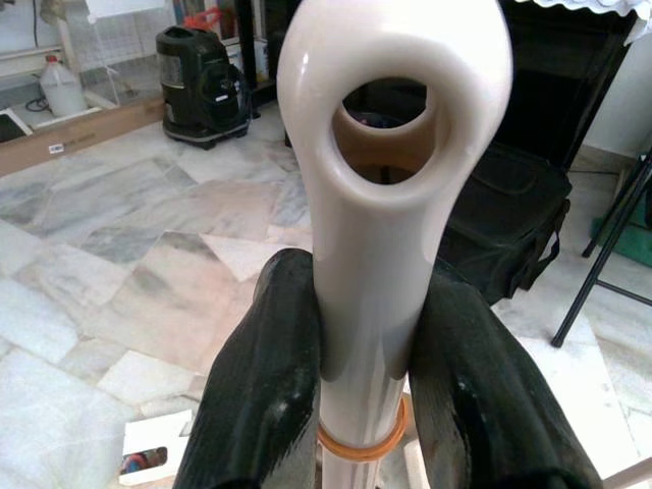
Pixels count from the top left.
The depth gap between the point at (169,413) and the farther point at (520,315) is 256mm.
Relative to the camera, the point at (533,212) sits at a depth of 1026mm.
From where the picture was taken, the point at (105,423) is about 806mm away.
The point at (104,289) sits 1052mm from the camera.
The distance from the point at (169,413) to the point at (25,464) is 253mm.
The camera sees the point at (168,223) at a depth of 1264mm.
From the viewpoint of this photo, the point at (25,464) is 748mm away.
